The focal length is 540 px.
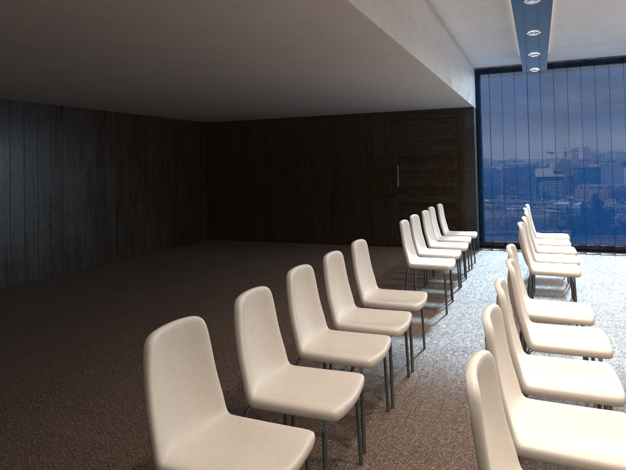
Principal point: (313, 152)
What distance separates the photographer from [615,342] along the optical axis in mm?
4411

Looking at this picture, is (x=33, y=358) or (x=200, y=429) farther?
(x=33, y=358)

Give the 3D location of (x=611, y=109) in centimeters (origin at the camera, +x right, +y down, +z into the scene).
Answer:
(479, -69, 861)

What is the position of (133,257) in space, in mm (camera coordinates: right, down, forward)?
(-3073, 1799, 9177)

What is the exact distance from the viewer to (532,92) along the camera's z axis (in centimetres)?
907

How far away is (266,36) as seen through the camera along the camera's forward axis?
12.9 feet

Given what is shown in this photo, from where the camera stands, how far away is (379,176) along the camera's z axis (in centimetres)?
984

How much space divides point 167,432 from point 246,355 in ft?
1.85

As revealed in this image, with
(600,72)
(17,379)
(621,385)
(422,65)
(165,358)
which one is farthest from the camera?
(600,72)

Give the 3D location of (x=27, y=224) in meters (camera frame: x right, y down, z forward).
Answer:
(-3.89, 0.98, 7.30)

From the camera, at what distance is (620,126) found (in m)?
8.57

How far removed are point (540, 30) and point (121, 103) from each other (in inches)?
220

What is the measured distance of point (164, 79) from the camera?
5.77 meters

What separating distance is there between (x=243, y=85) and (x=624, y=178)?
631 cm

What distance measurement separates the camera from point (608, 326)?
484 cm

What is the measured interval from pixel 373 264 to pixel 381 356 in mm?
5207

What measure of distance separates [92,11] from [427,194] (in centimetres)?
732

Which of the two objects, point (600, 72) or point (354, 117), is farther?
point (354, 117)

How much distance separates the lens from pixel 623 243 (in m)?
8.53

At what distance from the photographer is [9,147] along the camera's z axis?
708cm

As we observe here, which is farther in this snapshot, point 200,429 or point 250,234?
point 250,234

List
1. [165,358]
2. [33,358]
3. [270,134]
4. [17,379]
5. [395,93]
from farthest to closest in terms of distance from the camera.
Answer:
[270,134], [395,93], [33,358], [17,379], [165,358]

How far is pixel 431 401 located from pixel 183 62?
11.1 ft
